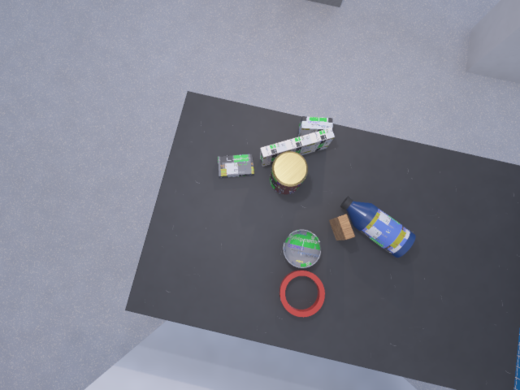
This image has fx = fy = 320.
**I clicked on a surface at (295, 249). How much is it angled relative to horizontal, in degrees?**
roughly 1°

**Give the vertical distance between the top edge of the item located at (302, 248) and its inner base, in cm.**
roughly 3.0 cm

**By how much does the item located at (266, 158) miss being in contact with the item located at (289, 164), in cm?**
roughly 0.8 cm

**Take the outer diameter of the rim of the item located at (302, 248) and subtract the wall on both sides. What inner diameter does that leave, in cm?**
roughly 8.0 cm

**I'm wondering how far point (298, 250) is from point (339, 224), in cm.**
roughly 11.7 cm

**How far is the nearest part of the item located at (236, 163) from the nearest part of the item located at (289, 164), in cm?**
roughly 3.8 cm

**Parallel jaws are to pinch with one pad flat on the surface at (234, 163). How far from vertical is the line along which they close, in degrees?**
roughly 0°

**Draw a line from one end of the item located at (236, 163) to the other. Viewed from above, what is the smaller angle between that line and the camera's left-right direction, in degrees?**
roughly 5°

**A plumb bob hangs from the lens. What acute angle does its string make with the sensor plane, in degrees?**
roughly 81°

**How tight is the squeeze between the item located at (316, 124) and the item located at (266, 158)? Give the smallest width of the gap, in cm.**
roughly 0.6 cm

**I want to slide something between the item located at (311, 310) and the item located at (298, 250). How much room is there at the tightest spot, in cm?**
roughly 0.7 cm

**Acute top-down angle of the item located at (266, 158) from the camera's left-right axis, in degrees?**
roughly 17°

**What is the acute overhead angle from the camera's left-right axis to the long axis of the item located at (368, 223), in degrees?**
roughly 37°

